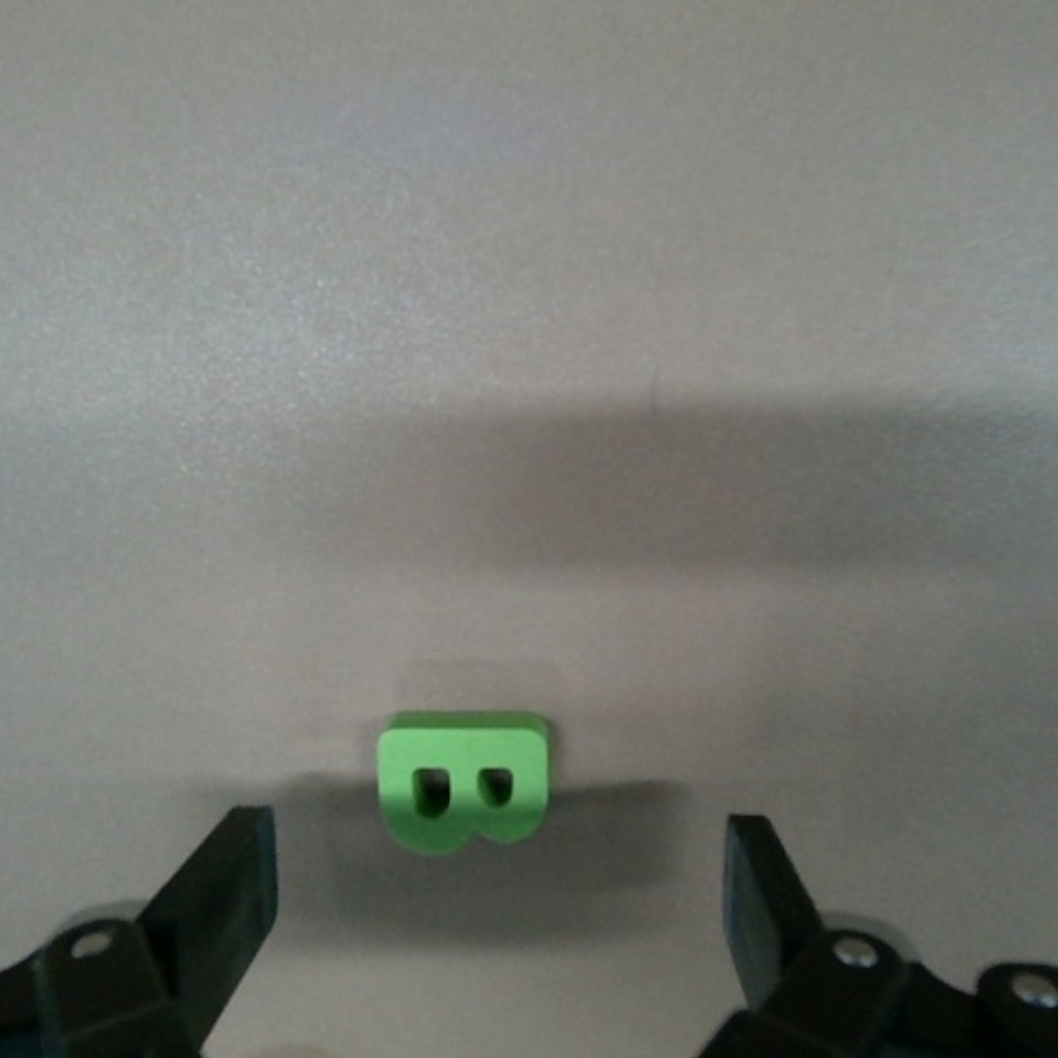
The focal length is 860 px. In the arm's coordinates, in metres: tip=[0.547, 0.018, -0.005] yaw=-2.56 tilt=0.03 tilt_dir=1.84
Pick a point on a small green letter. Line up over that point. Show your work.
Small green letter: pixel (461, 772)
Going straight down, the gripper lands at: (500, 855)
Gap right in the image ~ -0.007 m
Gap up in the image ~ 0.021 m
Image right, in the arm's axes = (cos(yaw), sin(yaw)) = (cos(-2.56), sin(-2.56)) = (-0.836, -0.549)
Image up, in the arm's axes = (-sin(yaw), cos(yaw)) = (0.549, -0.836)
Move = gap right * image right + gap up * image up = -0.007 * (-0.836, -0.549) + 0.021 * (0.549, -0.836) = (0.017, -0.014) m
Goal = tip + move = (0.547, 0.018) + (0.017, -0.014) = (0.564, 0.004) m
Distance to move = sqrt(0.017**2 + (-0.014)**2) = 0.022 m
Already lined up (within 0.02 m)? 0.022 >= 0.02, so no
